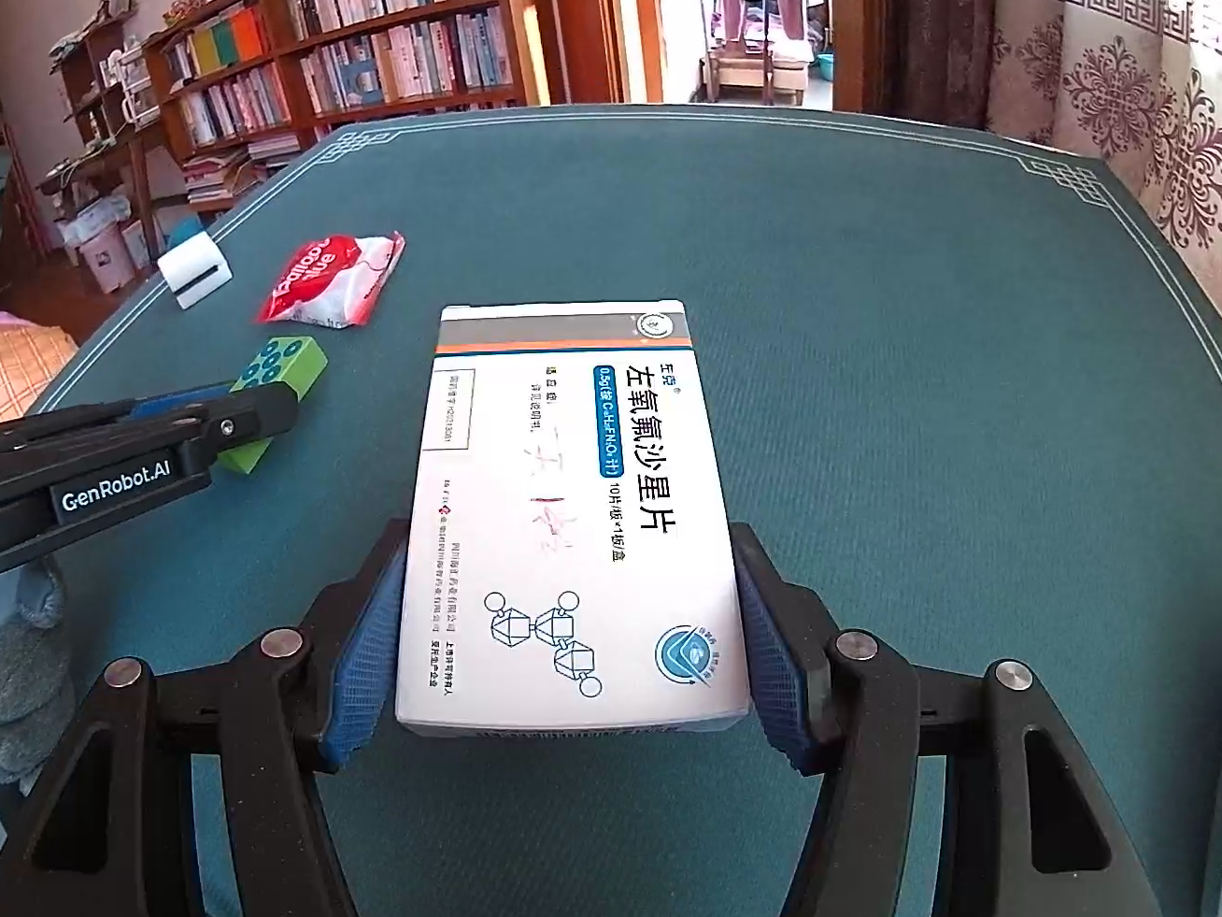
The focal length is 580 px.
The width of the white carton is 6.2 cm.
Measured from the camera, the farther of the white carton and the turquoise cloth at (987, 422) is the turquoise cloth.
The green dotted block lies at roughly 20.7 cm from the camera.
